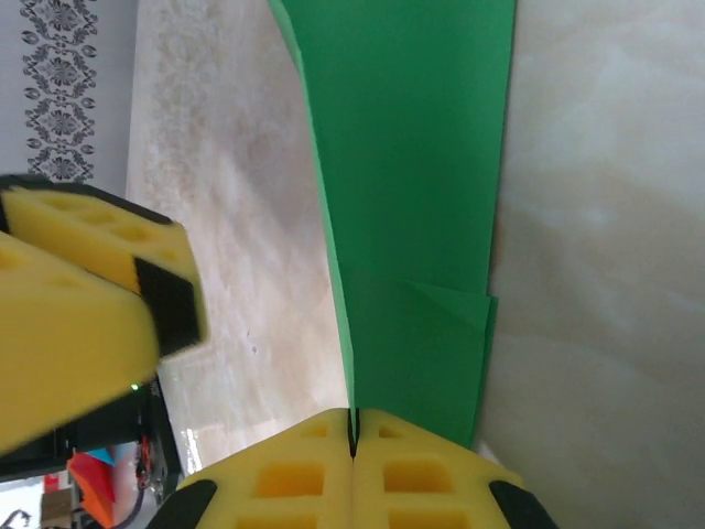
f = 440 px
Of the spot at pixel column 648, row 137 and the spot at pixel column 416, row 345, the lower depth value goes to the spot at pixel column 648, row 137.
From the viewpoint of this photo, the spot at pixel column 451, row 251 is ten centimetres away.
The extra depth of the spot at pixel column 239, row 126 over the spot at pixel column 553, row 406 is thirteen centimetres.
